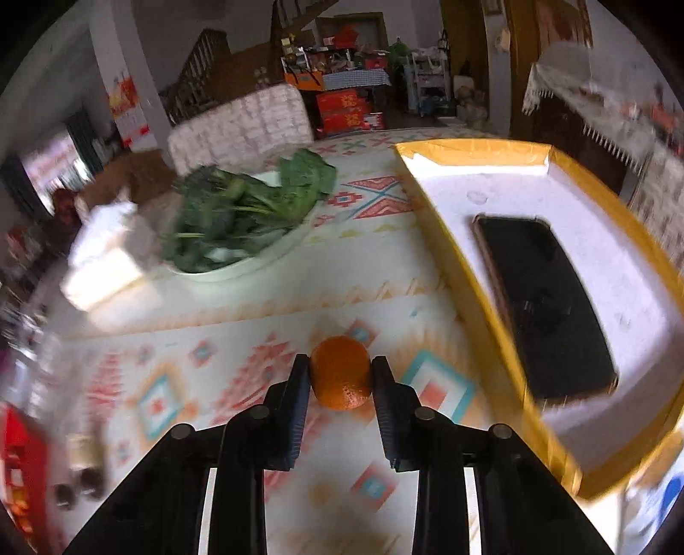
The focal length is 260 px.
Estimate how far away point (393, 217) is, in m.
0.229
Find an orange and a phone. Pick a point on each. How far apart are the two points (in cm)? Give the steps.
Orange: at (340, 363), depth ≈ 11.0 cm
Phone: at (549, 316), depth ≈ 12.3 cm
Gap across the image ≈ 13.1 cm
Depth gap = 12.3 - 11.0 = 1.3 cm
Straight-line distance = √(gap across the image² + depth gap²) = √(13.1² + 1.3²) = 13.2 cm
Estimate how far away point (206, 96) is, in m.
2.416
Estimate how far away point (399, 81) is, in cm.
256.6
